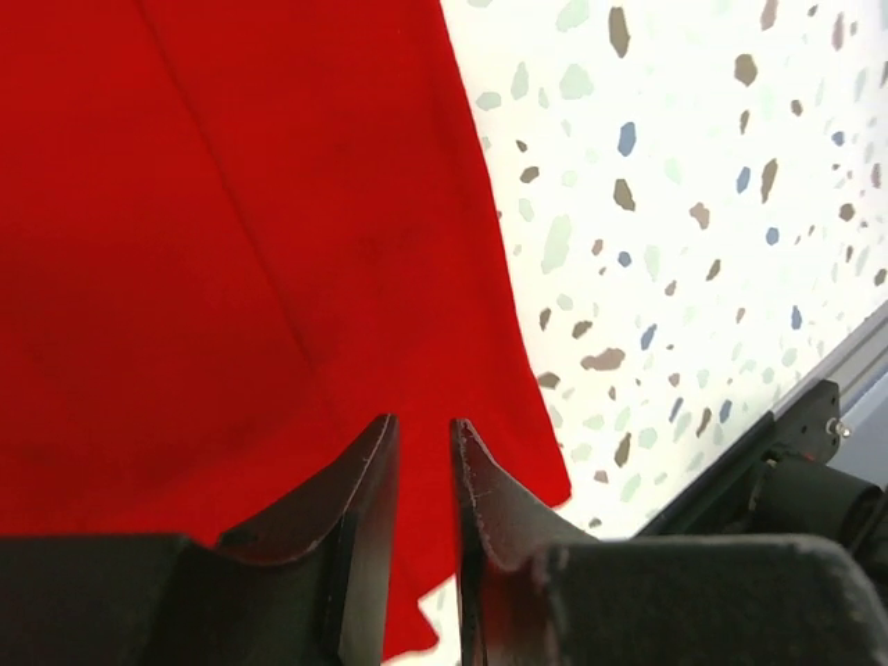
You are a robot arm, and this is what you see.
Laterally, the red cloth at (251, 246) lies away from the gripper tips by 2.2 inches to the left.
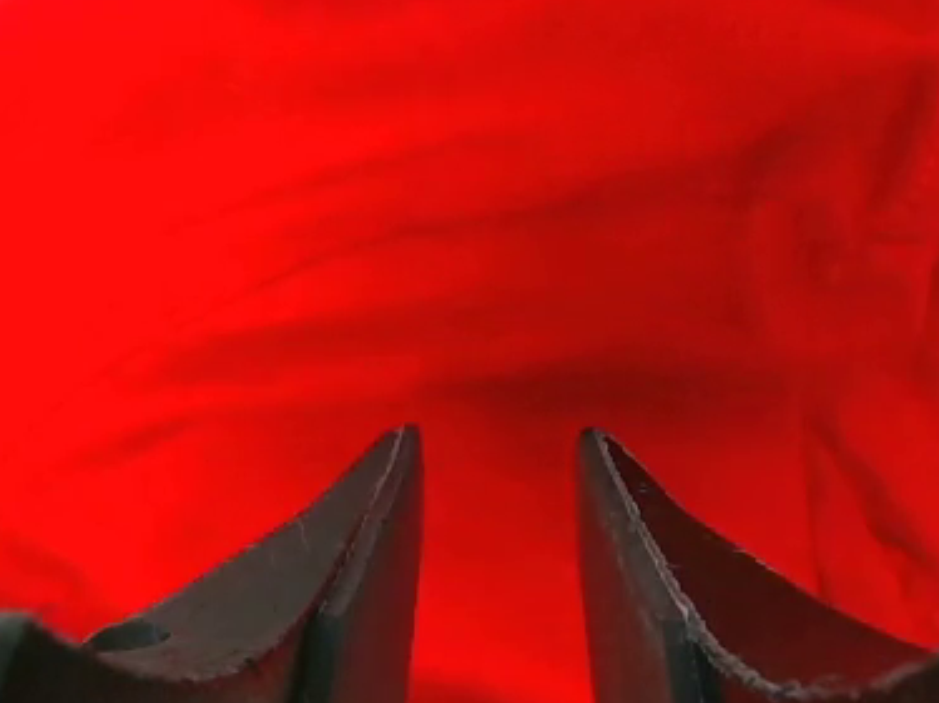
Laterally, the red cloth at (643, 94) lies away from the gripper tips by 0.8 inches to the right.
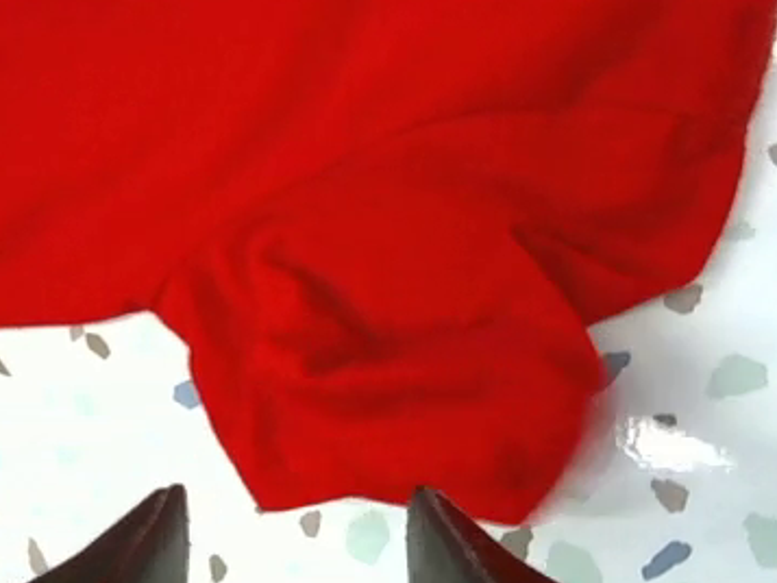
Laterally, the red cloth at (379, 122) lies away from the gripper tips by 1.0 inches to the right.
